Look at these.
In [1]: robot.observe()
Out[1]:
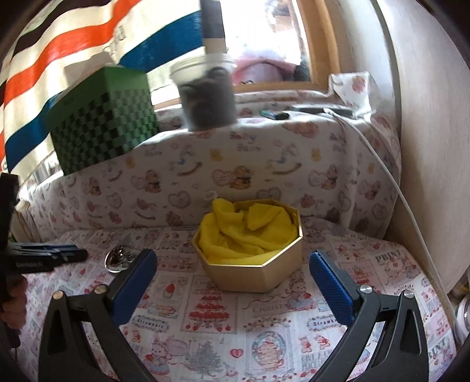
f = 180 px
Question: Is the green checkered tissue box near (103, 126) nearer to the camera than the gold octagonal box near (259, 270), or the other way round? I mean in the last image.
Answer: the gold octagonal box

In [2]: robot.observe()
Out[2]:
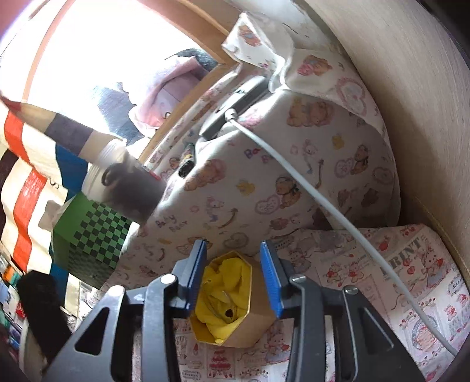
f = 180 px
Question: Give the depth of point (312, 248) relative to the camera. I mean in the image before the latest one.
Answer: 8.1in

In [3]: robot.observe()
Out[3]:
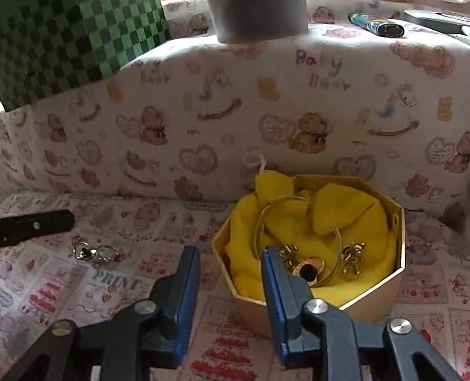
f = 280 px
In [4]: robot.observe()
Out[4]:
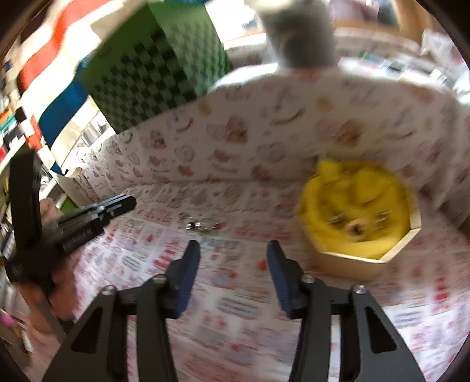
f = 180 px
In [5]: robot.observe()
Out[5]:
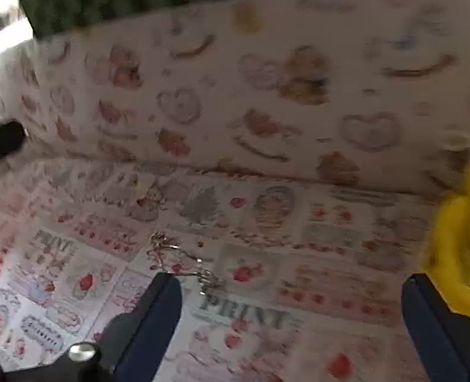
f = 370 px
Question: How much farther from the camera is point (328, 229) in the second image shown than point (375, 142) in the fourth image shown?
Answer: 2.1in

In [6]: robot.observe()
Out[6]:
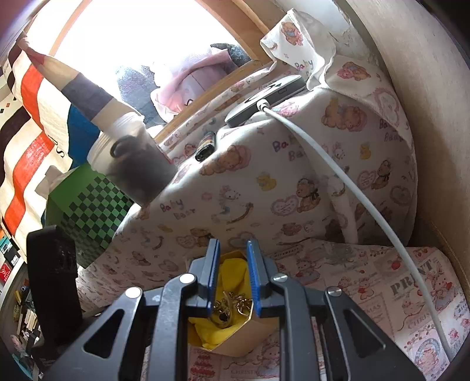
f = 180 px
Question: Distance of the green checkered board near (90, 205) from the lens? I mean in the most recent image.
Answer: 9.0in

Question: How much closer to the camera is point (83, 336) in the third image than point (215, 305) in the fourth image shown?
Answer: 3.5in

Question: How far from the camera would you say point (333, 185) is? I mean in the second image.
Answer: 7.0in

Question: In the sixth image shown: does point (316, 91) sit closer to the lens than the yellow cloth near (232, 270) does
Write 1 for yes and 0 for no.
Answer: 1

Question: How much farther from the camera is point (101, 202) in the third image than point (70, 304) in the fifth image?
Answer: 2.8in

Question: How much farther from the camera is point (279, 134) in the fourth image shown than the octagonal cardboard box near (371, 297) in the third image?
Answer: 2.7in

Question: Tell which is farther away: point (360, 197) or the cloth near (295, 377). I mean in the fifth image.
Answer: point (360, 197)

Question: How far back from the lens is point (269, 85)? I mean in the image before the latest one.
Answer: 8.2in

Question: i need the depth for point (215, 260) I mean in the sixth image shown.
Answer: 3.8in

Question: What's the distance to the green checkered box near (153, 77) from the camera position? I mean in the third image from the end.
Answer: 5.7in

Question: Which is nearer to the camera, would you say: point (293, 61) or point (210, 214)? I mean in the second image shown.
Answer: point (293, 61)

